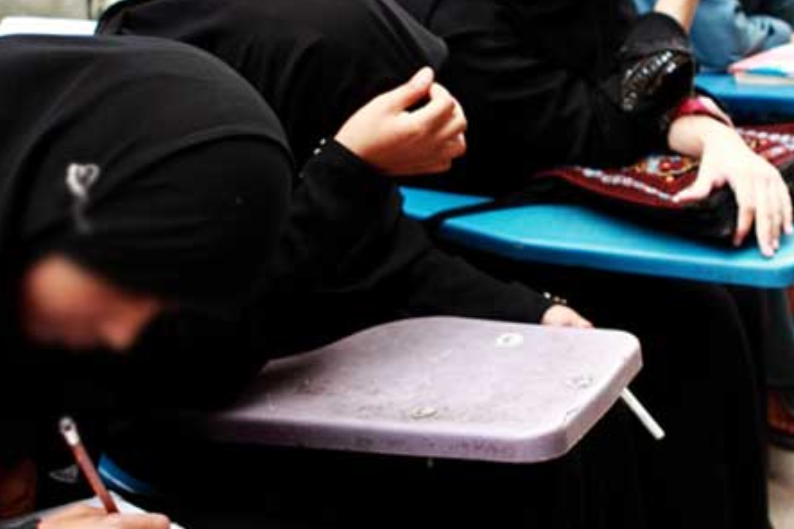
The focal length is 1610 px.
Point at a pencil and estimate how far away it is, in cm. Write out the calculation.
Position in the image: (85, 463)
Endpoints: (61, 420), (113, 511)
Apparent size = √((113 - 61)² + (511 - 420)²) = 105 px
True size ≈ 7.2 cm
Distance from the camera = focal length · true size / apparent size = 1610 · 7.2 / 105 = 110.4 cm
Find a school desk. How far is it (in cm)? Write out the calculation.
Position in the image: (436, 393)
Endpoints: (174, 422), (637, 372)
Apparent size = √((637 - 174)² + (422 - 372)²) = 466 px
True size ≈ 40.2 cm
Distance from the camera = focal length · true size / apparent size = 1610 · 40.2 / 466 = 138.9 cm
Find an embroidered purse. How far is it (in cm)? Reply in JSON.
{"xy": [681, 171], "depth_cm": 181.0}
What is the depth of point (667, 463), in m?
1.898
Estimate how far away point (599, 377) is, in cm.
139.1
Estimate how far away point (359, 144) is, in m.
1.447
